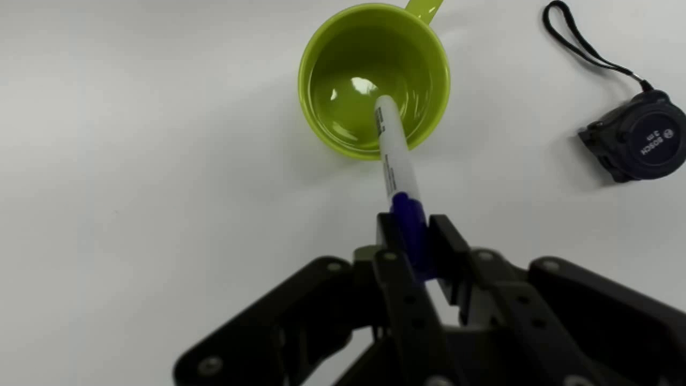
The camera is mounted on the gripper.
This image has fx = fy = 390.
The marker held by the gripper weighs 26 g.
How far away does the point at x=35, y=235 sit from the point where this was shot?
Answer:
318 mm
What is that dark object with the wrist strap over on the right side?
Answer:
It is a black Bosch tape measure.
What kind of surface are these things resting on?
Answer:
A plain white surface
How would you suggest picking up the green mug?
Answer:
Grip it by its handle and keep it upright in case there is anything inside.
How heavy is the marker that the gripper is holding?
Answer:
The marker weighs 26 g.
